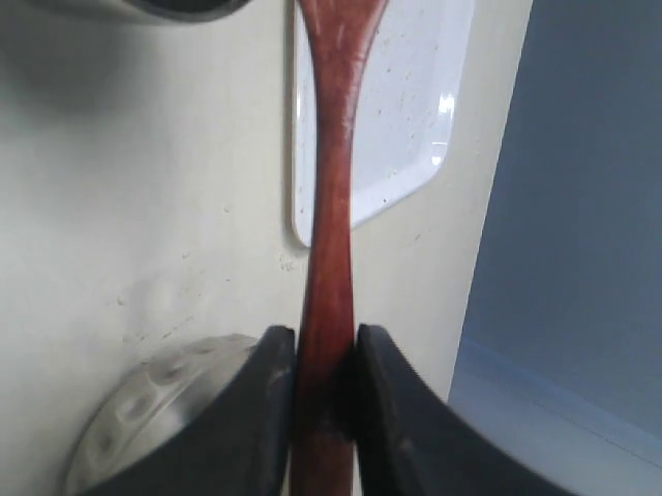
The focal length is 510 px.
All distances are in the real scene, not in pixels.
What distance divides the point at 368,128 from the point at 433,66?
0.276 feet

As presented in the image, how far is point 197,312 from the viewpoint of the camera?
0.26m

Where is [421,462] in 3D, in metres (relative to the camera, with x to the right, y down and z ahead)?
(0.012, 0.030, 0.066)

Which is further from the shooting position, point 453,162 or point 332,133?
point 453,162

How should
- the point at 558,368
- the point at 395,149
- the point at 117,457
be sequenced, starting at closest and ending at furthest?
the point at 117,457, the point at 395,149, the point at 558,368

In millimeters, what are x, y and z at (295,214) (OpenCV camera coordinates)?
(-19, -7, 288)

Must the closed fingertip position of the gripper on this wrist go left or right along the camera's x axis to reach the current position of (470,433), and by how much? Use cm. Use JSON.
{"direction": "right", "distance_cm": 2.1}

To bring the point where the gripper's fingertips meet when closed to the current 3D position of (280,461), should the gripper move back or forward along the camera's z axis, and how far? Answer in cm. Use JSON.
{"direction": "back", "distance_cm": 3.3}

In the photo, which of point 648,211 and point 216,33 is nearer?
point 216,33

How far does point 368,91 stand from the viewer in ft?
1.04

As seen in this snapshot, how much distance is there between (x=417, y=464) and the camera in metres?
0.07

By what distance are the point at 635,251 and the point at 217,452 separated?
0.79 meters

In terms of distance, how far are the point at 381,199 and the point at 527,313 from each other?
60.4cm

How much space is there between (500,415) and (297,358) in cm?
99.7

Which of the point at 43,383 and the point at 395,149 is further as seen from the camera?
the point at 395,149

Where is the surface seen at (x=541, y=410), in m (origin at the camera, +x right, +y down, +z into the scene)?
(0.400, 0.347, 0.972)

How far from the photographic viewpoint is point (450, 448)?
0.07 meters

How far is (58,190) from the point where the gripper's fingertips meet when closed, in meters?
0.12

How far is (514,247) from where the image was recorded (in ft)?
2.73

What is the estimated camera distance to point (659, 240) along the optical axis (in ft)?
2.27

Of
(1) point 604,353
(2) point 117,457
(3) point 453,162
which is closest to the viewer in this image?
(2) point 117,457

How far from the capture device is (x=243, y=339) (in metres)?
0.24

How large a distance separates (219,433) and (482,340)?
0.95 m

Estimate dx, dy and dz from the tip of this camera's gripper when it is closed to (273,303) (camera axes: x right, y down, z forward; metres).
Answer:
(-0.034, 0.016, 0.198)

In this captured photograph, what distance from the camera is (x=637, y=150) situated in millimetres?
664

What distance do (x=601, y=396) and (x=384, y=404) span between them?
0.91 m

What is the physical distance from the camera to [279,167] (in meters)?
0.28
